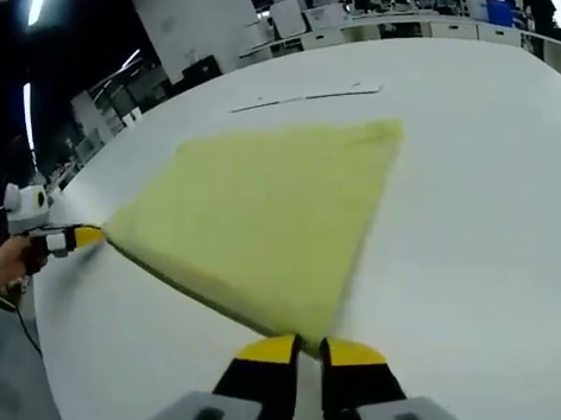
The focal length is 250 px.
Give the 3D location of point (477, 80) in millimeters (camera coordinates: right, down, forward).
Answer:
(313, -222, 274)

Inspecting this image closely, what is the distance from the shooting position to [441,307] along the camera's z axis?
0.339 ft

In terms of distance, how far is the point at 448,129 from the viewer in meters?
0.205

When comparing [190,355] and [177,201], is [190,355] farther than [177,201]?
No

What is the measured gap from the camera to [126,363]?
146mm

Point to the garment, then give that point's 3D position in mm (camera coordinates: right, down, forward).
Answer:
(271, 217), at (-7, 6, 185)

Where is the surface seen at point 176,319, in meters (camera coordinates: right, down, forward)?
(-0.079, 0.080, 0.161)

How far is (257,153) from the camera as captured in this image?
0.949ft

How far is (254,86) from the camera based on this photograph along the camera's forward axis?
2.014 ft

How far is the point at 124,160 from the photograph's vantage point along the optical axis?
2.112ft

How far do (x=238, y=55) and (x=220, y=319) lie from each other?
2.947 metres

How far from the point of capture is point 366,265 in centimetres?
14.1

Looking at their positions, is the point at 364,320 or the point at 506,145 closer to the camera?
the point at 364,320

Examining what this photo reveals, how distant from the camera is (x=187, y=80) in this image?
2433 mm

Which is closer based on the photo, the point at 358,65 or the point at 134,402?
the point at 134,402

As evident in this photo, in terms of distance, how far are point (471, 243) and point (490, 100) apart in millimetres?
255

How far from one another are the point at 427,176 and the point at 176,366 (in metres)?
0.232

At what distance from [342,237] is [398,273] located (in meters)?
0.045
